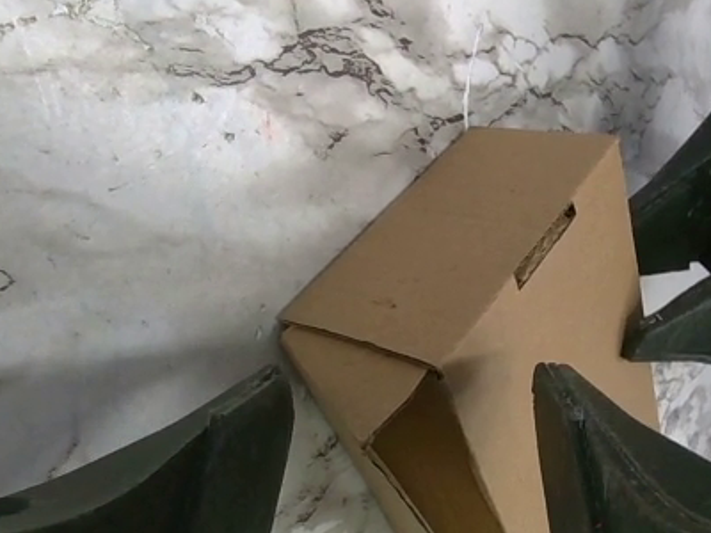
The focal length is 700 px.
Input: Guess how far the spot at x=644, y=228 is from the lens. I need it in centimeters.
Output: Its depth is about 23.1 centimeters.
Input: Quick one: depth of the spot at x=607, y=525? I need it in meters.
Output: It's roughly 0.084 meters from the lens.
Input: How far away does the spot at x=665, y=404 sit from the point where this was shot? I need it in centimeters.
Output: Its depth is about 41.6 centimeters.
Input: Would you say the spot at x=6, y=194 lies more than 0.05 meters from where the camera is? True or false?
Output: True
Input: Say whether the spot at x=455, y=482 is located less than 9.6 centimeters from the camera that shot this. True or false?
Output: False
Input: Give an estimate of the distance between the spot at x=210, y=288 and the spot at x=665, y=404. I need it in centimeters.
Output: Approximately 35.1 centimeters.
